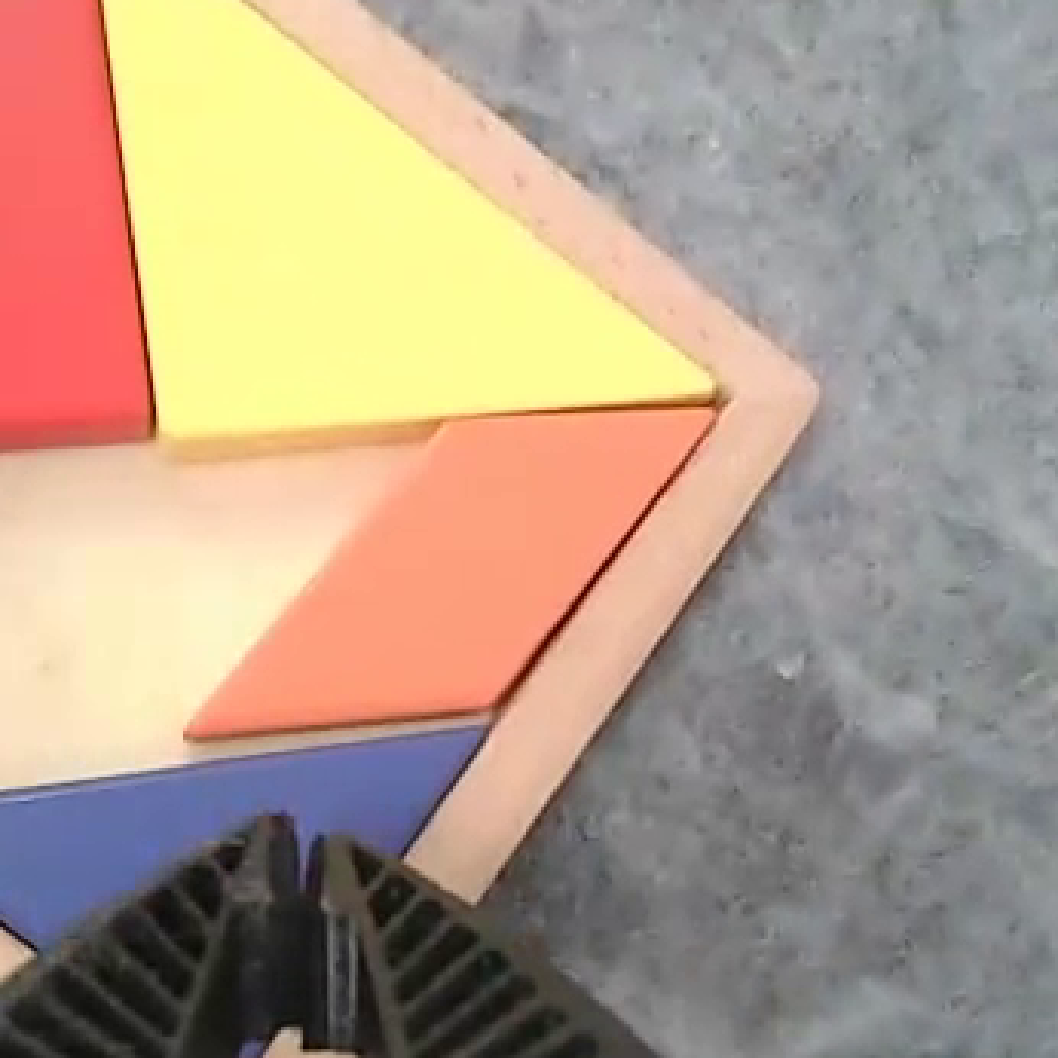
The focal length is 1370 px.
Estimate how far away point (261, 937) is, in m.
0.118
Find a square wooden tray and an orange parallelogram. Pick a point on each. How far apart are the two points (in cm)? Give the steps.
Square wooden tray: at (747, 417), depth: about 17.3 cm
Orange parallelogram: at (472, 561), depth: about 16.1 cm
Offset across the image: about 4.0 cm
Depth offset = 17.3 - 16.1 = 1.2 cm
Straight-line distance = sqrt(offset across the image^2 + depth offset^2) = sqrt(4.0^2 + 1.2^2) = 4.2 cm
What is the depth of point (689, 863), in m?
0.171
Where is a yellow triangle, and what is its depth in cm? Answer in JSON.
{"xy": [316, 221], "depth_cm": 16.4}
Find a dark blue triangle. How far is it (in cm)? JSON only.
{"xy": [120, 827], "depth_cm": 15.0}
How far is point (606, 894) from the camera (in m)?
0.168
